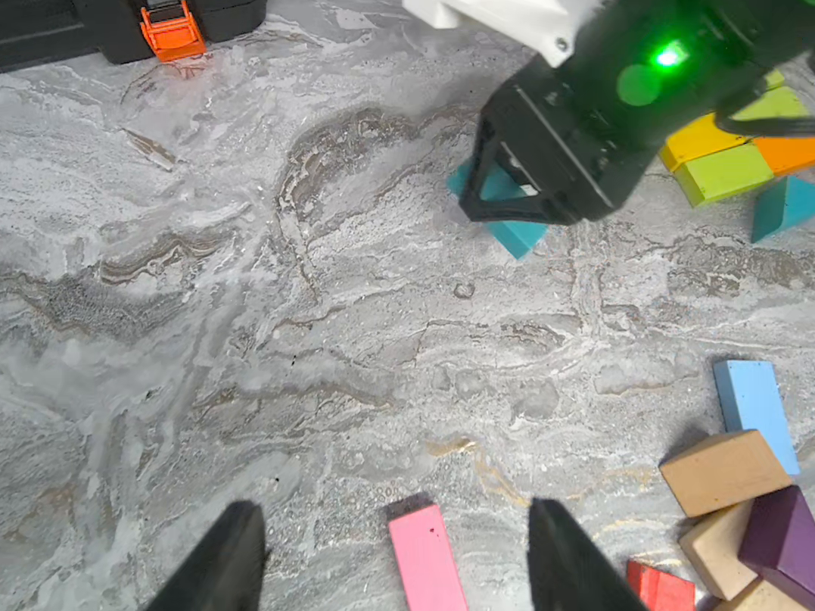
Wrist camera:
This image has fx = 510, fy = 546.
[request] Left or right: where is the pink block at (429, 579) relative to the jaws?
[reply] Right
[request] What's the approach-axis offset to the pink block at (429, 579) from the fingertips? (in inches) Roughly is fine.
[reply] 4 in
